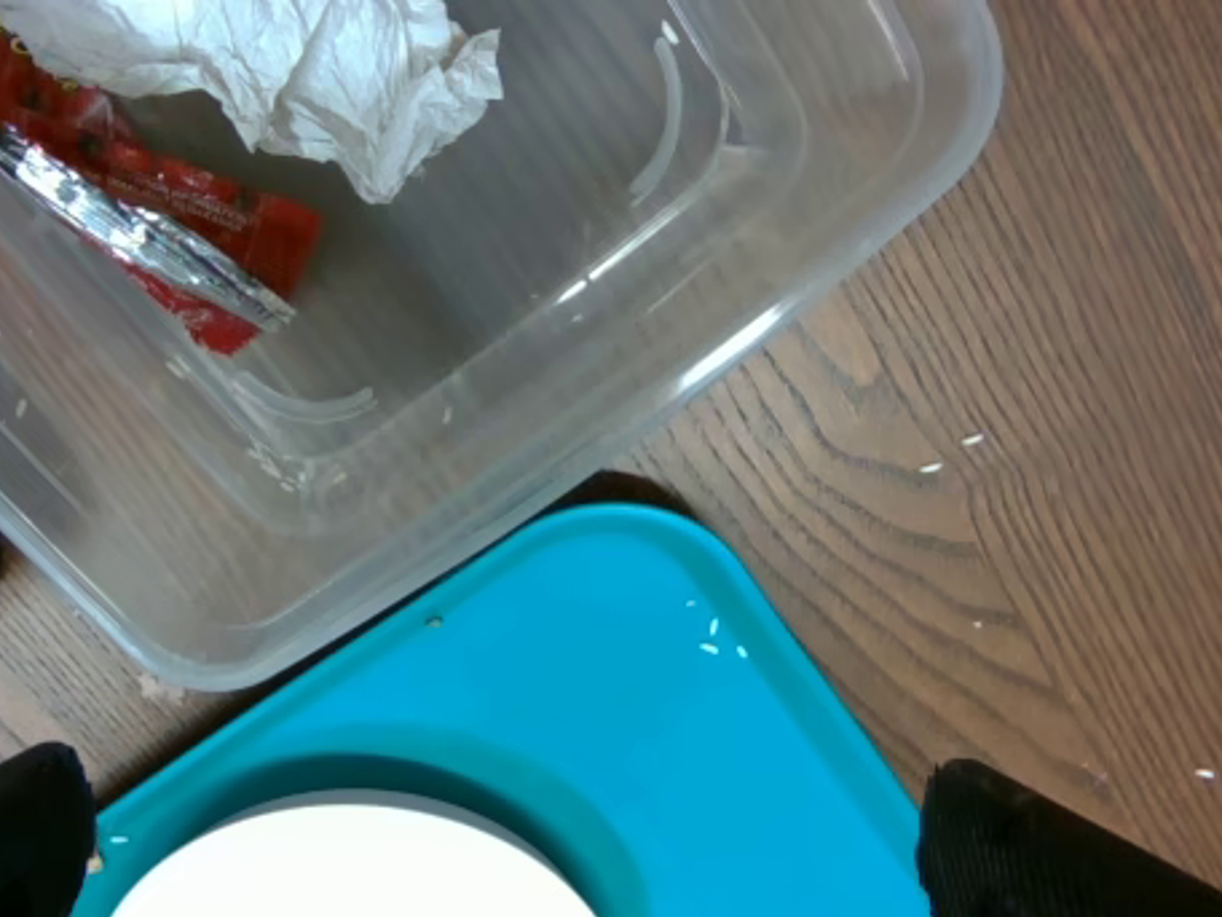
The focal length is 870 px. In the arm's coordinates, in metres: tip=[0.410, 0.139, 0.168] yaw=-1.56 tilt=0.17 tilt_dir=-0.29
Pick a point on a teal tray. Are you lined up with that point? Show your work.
Teal tray: pixel (588, 695)
Going straight down, the gripper lands at: (479, 429)
Gap right in the picture ≈ 0.036 m
Gap up in the picture ≈ -0.089 m
Picture right, in the arm's axes = (cos(yaw), sin(yaw)) = (cos(-1.56), sin(-1.56)) = (0.011, -1.000)
Picture up, in the arm's axes = (-sin(yaw), cos(yaw)) = (1.000, 0.011)
Move = gap right × picture right + gap up × picture up = 0.036 × (0.011, -1.000) + (-0.089) × (1.000, 0.011) = (-0.089, -0.037) m
Goal = tip + move = (0.410, 0.139) + (-0.089, -0.037) = (0.321, 0.102) m
Length of the move = √((-0.089)² + (-0.037)²) = 0.096 m
Lined up (within 0.02 m)? 0.096 ≥ 0.02, so no
